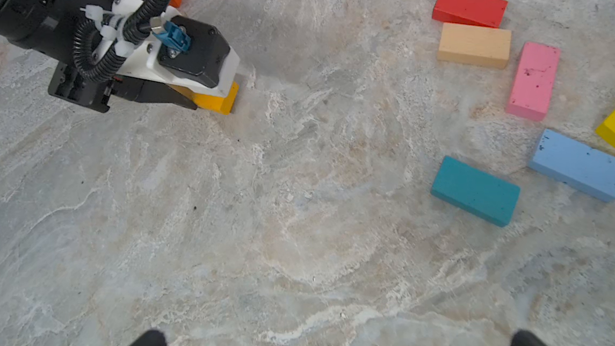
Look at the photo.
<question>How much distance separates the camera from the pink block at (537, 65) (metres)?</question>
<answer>0.306</answer>
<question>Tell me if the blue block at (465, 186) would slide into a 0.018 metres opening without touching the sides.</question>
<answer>No</answer>
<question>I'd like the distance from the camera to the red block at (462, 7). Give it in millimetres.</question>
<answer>337</answer>
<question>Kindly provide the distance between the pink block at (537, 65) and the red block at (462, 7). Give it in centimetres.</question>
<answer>8.4</answer>
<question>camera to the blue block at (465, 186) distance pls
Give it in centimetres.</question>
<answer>28.0</answer>
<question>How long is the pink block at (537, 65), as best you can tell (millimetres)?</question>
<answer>64</answer>
